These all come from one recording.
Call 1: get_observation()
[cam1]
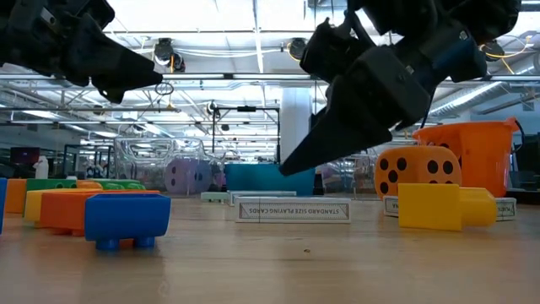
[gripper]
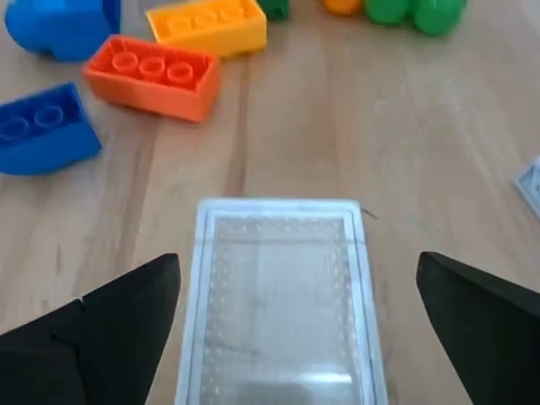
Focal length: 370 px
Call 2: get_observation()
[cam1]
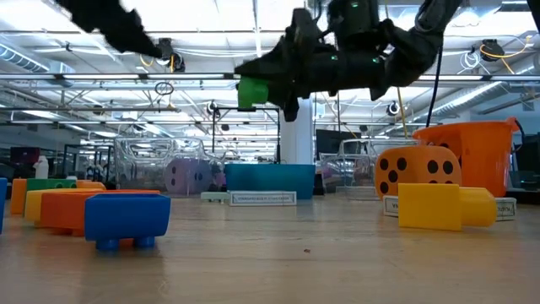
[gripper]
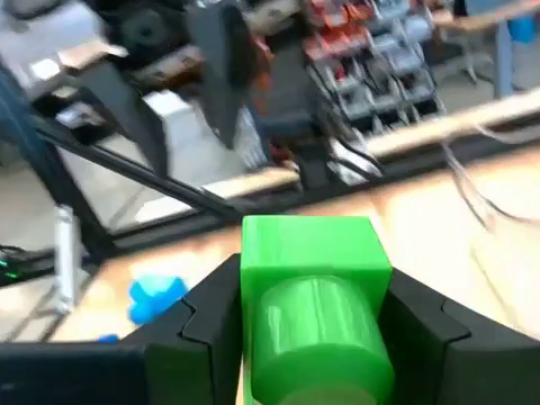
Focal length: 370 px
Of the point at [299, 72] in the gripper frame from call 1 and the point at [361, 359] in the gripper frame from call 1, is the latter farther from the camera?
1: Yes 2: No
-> 2
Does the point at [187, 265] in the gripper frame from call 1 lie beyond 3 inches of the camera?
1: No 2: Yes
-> 2
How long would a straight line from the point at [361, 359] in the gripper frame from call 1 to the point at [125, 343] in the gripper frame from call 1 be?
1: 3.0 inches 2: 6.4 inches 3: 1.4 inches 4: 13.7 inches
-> 1
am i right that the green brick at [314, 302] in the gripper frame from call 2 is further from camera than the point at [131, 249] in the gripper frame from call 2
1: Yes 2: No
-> 2
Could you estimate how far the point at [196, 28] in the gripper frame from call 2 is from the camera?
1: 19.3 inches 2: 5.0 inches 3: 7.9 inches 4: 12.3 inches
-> 3
